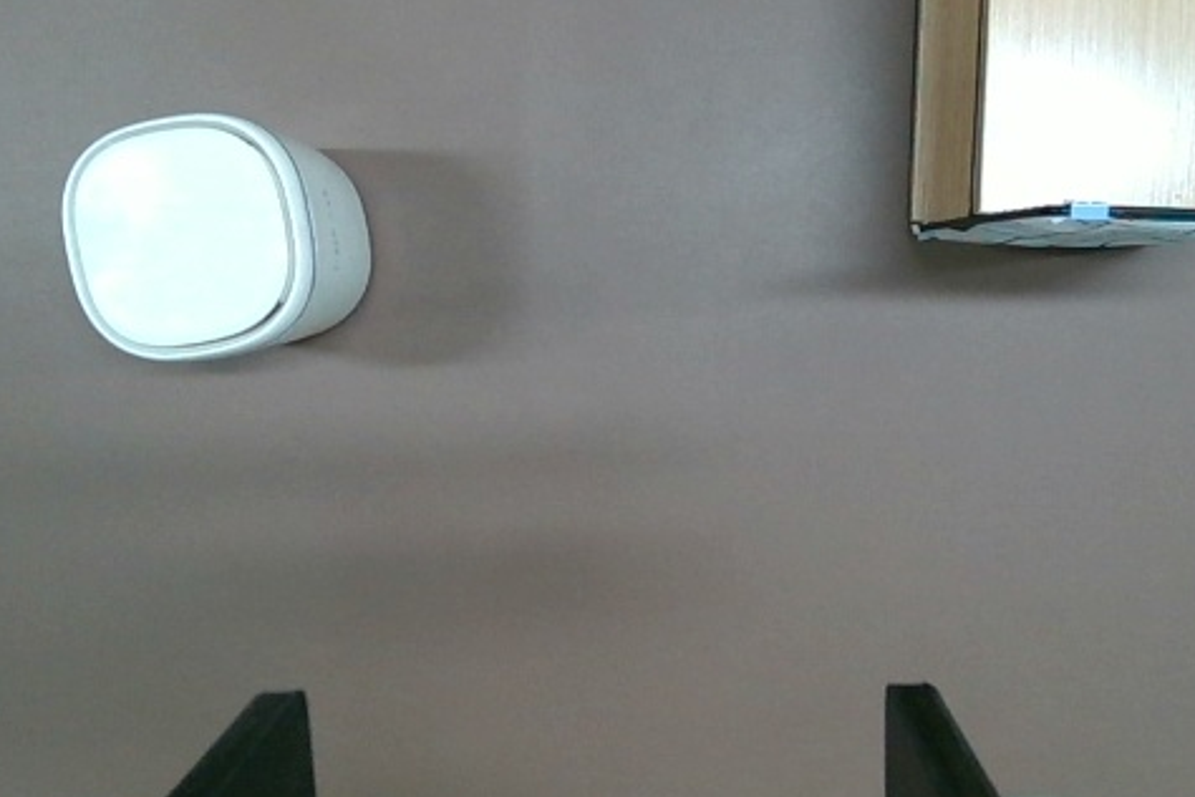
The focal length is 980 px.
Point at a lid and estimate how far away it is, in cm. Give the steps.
Position in the image: (172, 205)
Edge pixels: (160, 126), (197, 344)
Span in pixels = sqrt((197 - 160)^2 + (344 - 126)^2) = 221 px
Real span ≈ 11.9 cm
Distance = focal length * real span / span in pixels = 980 * 11.9 / 221 = 52.8 cm
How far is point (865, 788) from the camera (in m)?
0.68
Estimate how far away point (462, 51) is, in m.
0.64
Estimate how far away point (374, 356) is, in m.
0.66
